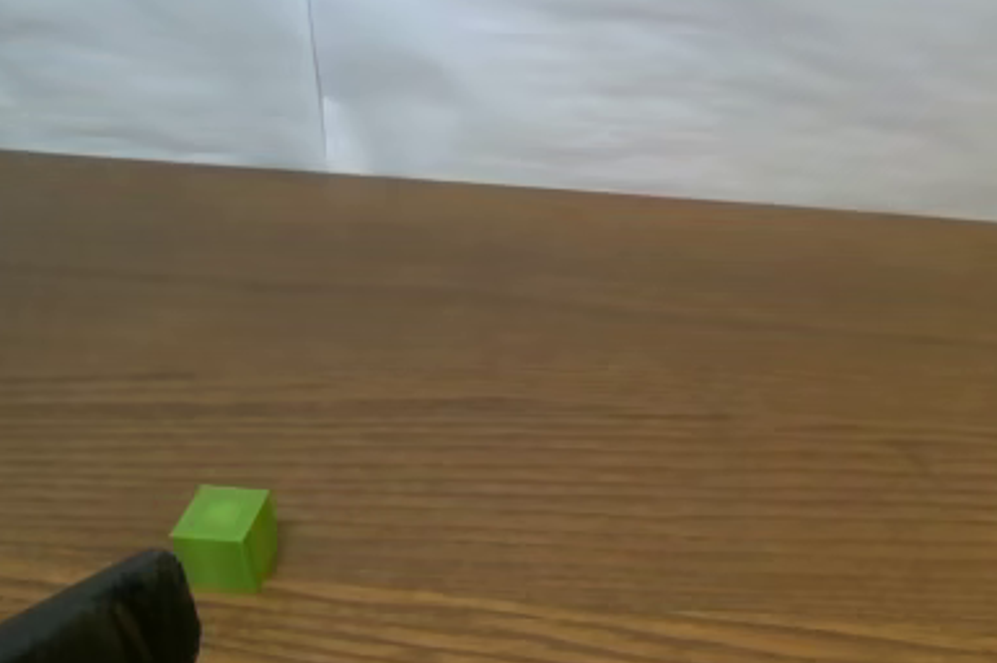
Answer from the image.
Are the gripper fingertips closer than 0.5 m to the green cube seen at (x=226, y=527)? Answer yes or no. yes
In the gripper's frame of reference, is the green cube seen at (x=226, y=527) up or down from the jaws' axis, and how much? down 0.129 m
